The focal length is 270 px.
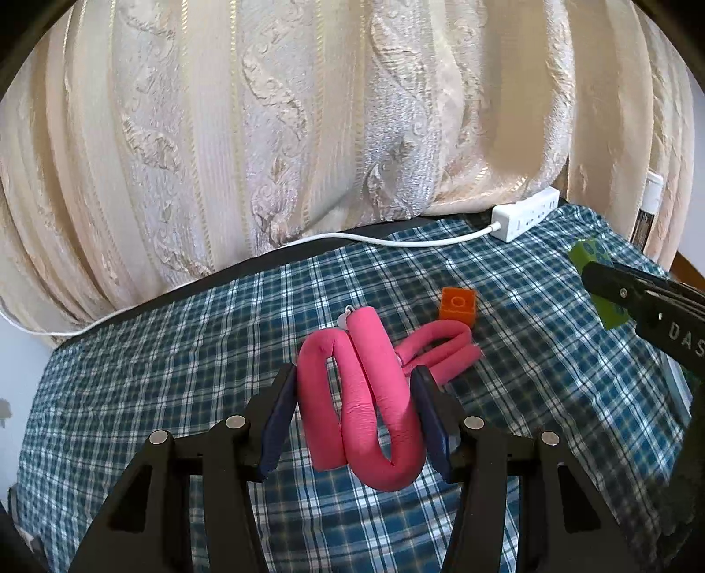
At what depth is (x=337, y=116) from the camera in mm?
251

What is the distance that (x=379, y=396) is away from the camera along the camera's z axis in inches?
3.84

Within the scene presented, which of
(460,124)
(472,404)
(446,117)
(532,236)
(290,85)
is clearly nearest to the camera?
(472,404)

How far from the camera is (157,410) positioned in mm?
207

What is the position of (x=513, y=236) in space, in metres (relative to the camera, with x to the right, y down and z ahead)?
(0.214, -0.084, 0.313)

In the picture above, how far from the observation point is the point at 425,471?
0.480ft

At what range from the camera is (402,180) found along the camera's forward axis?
300 mm

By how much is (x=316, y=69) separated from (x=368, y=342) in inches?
12.31

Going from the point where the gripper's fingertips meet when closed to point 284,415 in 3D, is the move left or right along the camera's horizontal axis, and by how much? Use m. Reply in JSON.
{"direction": "left", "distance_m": 0.024}

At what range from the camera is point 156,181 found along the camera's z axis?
0.257 m

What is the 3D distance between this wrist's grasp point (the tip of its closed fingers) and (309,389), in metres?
0.031

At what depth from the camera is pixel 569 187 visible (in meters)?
0.385

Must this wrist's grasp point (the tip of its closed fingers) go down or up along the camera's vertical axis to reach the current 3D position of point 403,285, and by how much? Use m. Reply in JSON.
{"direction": "up", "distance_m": 0.049}

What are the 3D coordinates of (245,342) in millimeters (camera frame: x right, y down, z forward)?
(-110, 44, 260)

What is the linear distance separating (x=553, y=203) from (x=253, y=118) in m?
0.460

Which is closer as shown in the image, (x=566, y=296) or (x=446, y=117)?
(x=566, y=296)

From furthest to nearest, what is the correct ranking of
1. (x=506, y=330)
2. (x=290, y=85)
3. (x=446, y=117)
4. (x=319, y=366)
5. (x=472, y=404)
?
1. (x=446, y=117)
2. (x=290, y=85)
3. (x=506, y=330)
4. (x=472, y=404)
5. (x=319, y=366)

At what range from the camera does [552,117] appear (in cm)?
21.0

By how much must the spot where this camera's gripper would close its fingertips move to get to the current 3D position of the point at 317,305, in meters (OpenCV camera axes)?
(-0.037, -0.028, 0.153)

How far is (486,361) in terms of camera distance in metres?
0.199

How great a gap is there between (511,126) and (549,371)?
324 millimetres

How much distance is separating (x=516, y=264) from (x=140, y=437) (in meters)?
0.456

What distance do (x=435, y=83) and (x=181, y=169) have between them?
0.325m

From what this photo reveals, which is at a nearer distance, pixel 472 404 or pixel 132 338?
pixel 472 404

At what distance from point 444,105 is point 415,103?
61 mm

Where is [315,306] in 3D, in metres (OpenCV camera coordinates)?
(-0.040, 0.007, 0.283)

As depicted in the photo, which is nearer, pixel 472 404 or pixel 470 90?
pixel 472 404
